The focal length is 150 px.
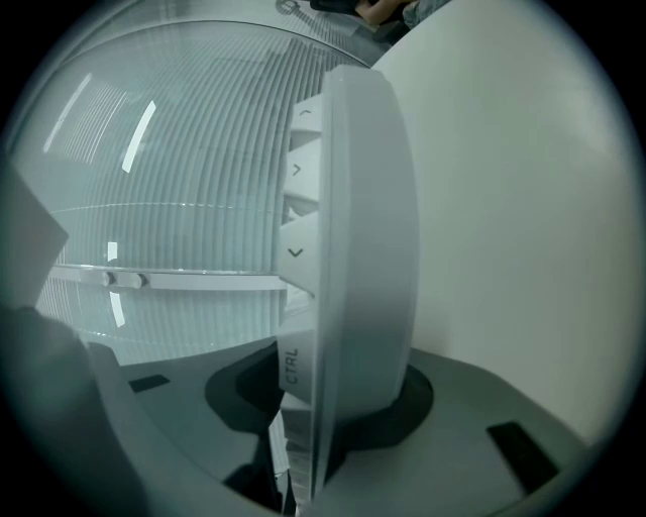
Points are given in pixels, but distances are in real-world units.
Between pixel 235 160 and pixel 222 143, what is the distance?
5.6 centimetres

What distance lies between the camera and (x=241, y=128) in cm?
28.1

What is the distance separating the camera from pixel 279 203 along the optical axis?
1.118 ft

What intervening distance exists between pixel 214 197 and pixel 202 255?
128 mm

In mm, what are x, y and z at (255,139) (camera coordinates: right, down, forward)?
(-166, -289, 301)

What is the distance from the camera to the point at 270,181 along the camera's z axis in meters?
0.327

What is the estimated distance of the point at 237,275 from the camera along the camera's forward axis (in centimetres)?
29.1

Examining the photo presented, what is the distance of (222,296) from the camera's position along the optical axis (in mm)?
294

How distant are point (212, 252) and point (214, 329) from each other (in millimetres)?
174

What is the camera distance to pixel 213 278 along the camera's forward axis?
0.863ft

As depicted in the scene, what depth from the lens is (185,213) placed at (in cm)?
24.8

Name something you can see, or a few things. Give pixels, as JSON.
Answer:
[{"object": "ctrl key", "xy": [289, 370]}]

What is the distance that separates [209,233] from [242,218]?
7.8cm

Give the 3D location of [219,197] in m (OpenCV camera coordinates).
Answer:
(-0.225, -0.130, 0.280)

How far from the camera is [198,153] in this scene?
24.5 centimetres
